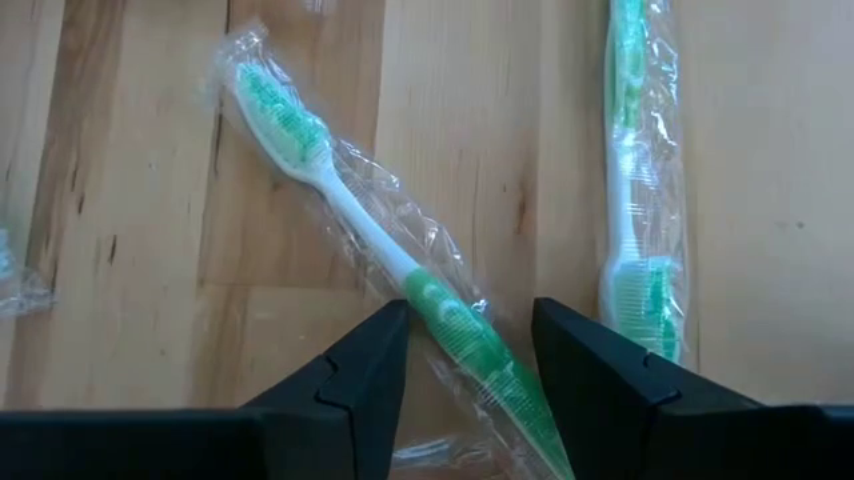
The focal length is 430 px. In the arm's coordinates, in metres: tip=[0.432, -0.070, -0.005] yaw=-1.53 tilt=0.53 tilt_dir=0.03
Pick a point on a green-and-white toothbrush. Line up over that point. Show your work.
Green-and-white toothbrush: at (387, 254)
Going straight down, the gripper lands at: (478, 313)
Gap right in the picture ≈ -0.023 m
Gap up in the picture ≈ 0.015 m
Picture right, in the arm's axes = (cos(yaw), sin(yaw)) = (cos(-1.53), sin(-1.53)) = (0.041, -0.999)
Picture up, in the arm's axes = (-sin(yaw), cos(yaw)) = (0.999, 0.041)
Move = gap right × picture right + gap up × picture up = -0.023 × (0.041, -0.999) + 0.015 × (0.999, 0.041) = (0.014, 0.024) m
Goal = tip + move = (0.432, -0.070) + (0.014, 0.024) = (0.446, -0.046) m
Length of the move = √(0.014² + 0.024²) = 0.028 m
Lined up already (within 0.02 m)? 0.028 ≥ 0.02, so no
